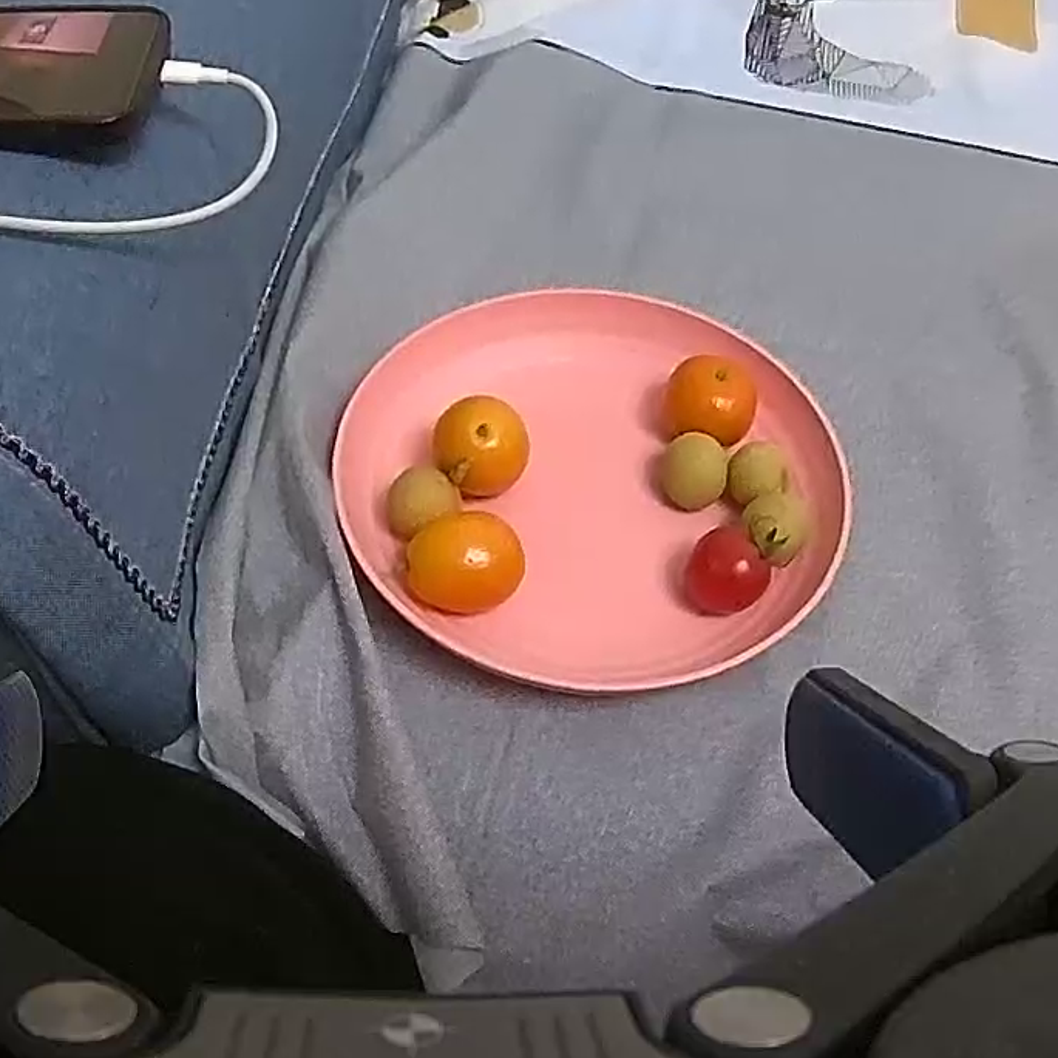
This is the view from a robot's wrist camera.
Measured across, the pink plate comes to 20.1 centimetres.
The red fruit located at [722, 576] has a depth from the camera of 40.4 centimetres.
